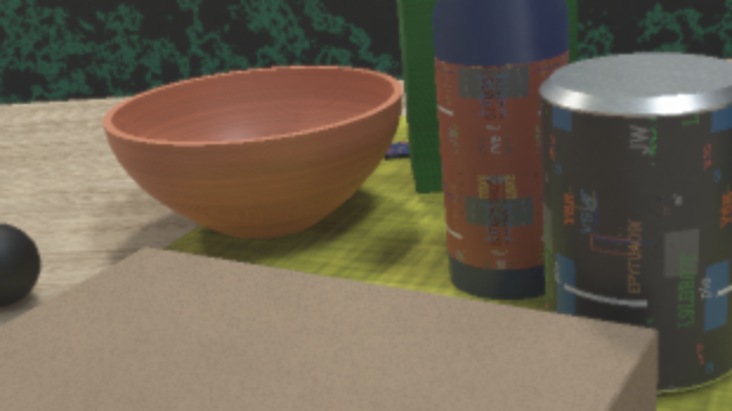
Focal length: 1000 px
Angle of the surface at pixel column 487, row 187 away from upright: 0°
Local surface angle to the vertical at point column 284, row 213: 46°
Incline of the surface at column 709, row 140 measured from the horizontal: 90°
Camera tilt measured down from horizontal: 20°
